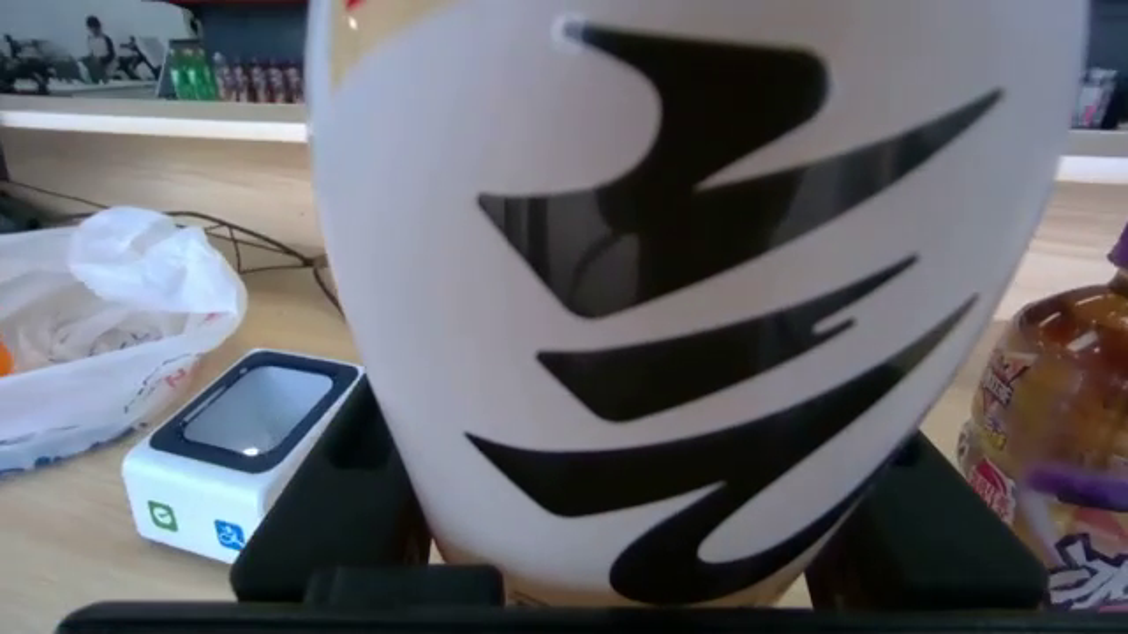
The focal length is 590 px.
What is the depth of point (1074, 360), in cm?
16.2
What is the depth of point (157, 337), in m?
0.530
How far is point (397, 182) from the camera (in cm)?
4.8
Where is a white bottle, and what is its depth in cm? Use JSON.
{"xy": [686, 302], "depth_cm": 5.0}
